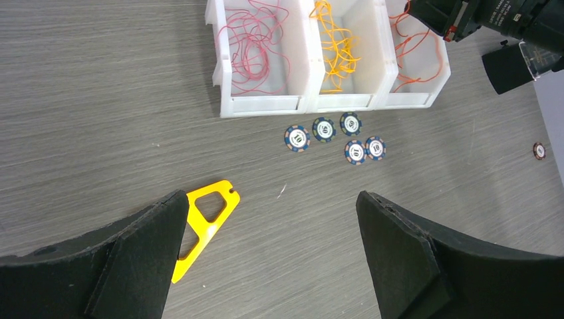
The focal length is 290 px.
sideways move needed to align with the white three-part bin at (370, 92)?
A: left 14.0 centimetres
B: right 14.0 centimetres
B
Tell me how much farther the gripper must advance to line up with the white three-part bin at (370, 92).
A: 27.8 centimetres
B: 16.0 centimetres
A
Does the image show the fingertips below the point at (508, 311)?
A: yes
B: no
B
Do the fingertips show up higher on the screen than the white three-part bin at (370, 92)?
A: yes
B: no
B
